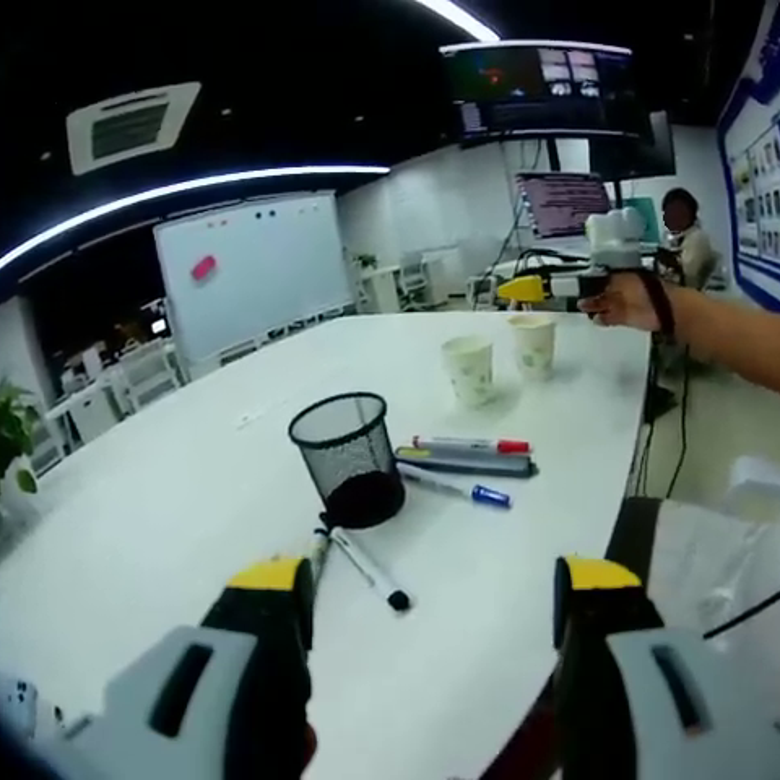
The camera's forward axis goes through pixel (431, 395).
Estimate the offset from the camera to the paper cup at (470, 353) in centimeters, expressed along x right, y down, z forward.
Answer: (4.6, -5.3, 42.4)
